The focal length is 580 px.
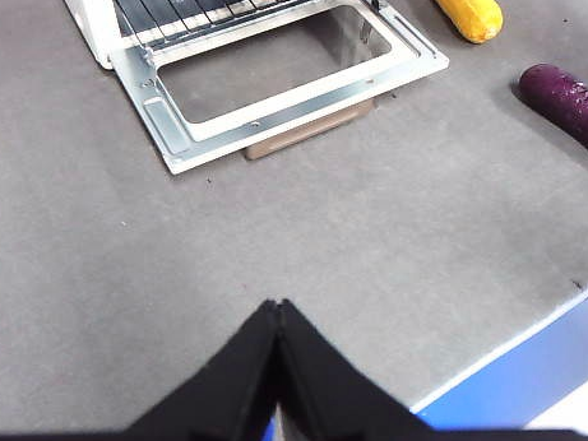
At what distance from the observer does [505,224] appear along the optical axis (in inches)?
20.47

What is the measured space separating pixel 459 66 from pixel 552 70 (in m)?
0.090

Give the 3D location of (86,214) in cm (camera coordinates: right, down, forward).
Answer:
(-18.2, -0.5, 50.2)

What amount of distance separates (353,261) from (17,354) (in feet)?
0.898

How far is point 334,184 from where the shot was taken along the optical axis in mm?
533

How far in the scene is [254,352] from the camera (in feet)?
0.338

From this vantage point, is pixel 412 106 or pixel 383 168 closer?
pixel 383 168

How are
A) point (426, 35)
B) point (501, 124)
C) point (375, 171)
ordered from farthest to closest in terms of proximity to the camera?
1. point (426, 35)
2. point (501, 124)
3. point (375, 171)

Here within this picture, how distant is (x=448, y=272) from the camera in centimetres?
49.3

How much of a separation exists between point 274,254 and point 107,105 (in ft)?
0.766

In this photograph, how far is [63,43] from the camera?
60.6 cm

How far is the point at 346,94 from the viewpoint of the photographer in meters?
0.522

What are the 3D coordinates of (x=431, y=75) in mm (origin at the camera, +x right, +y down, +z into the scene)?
(144, -152, 609)

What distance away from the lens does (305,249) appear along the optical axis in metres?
0.497

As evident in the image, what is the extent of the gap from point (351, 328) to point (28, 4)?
0.503m

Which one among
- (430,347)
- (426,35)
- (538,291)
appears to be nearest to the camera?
(430,347)

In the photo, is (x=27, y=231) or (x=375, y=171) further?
(x=375, y=171)

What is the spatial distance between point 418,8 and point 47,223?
1.521ft

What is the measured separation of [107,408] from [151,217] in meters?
0.162

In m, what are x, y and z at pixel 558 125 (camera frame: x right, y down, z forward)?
(0.261, -0.094, 0.581)

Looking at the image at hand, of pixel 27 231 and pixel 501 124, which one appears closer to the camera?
pixel 27 231

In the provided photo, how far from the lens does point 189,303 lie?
46.5cm

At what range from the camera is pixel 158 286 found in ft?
1.547
